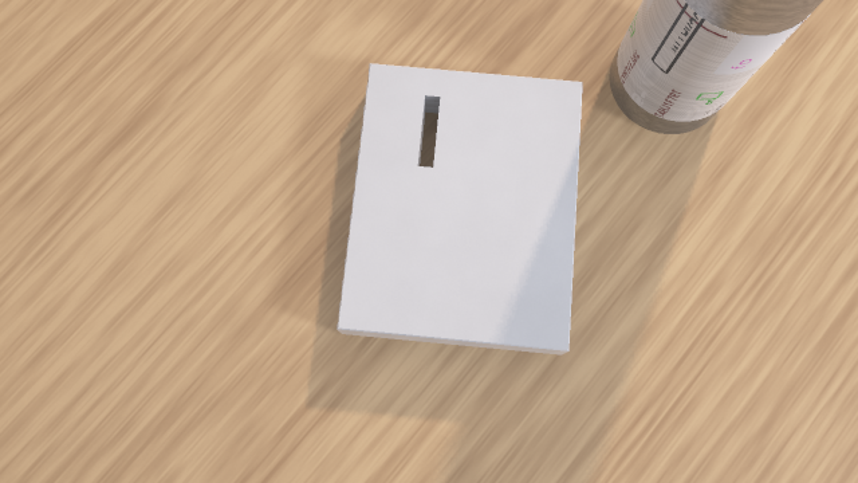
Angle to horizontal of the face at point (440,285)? 0°
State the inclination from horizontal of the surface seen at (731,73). 90°
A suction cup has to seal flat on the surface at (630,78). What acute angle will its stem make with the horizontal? 0°
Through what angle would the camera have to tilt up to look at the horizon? 77°
